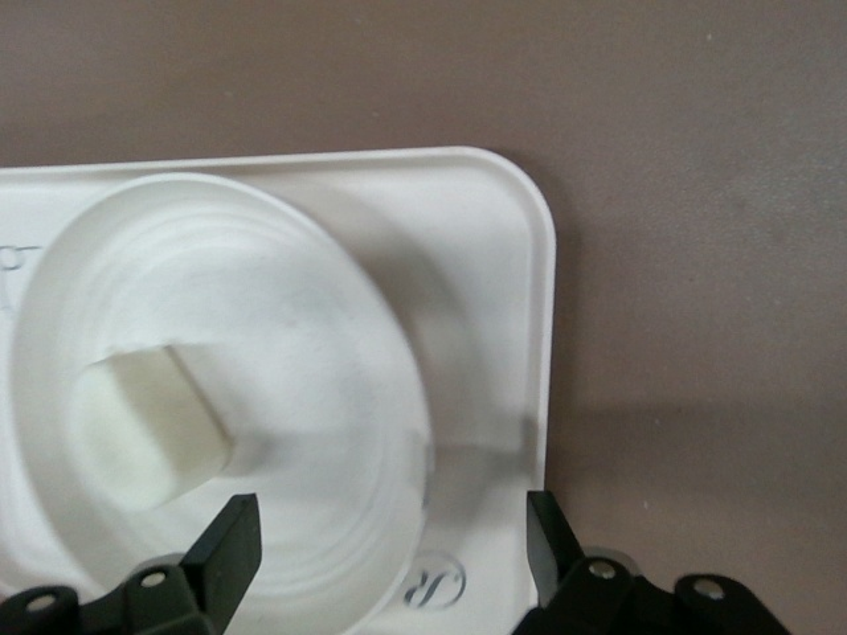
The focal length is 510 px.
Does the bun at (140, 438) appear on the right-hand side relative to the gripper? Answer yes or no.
no
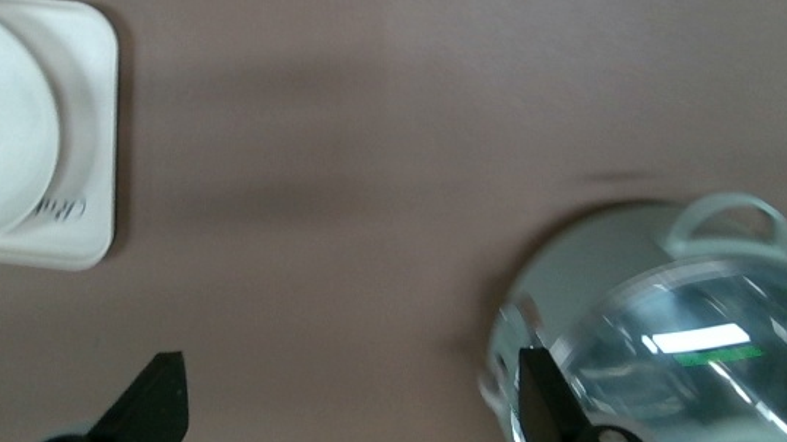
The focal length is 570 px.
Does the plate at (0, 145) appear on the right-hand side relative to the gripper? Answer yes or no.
no
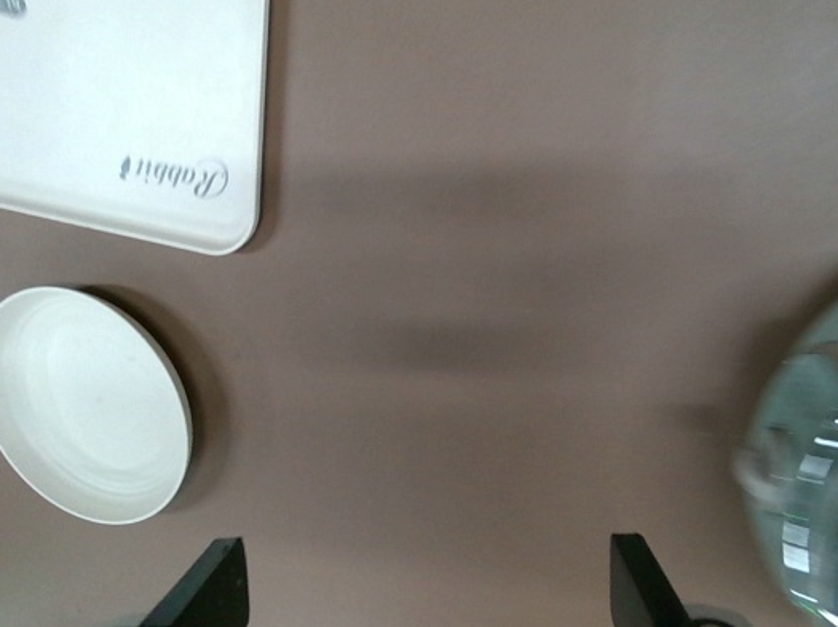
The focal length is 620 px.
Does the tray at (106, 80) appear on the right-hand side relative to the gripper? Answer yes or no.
no
